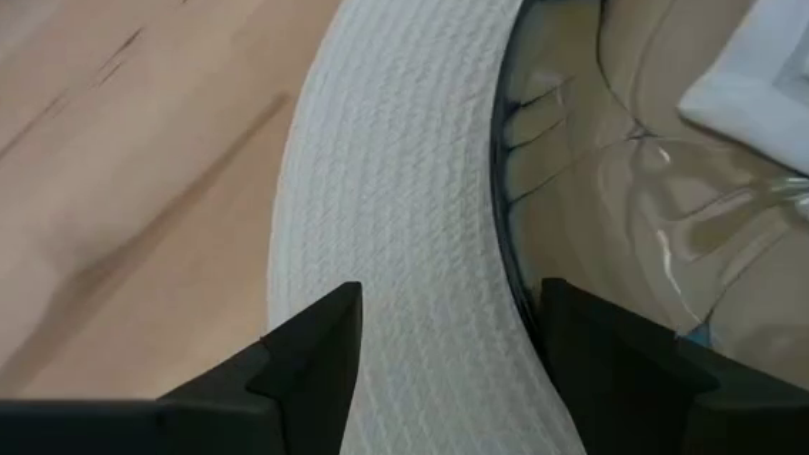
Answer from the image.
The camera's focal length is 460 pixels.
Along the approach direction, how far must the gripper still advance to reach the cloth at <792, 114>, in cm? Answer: The cloth at <792, 114>: 1.7 centimeters.
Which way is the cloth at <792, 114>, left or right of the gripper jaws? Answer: Right!
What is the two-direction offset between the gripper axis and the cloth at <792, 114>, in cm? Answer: You'd move 8.3 centimeters to the right and 4.1 centimeters up.
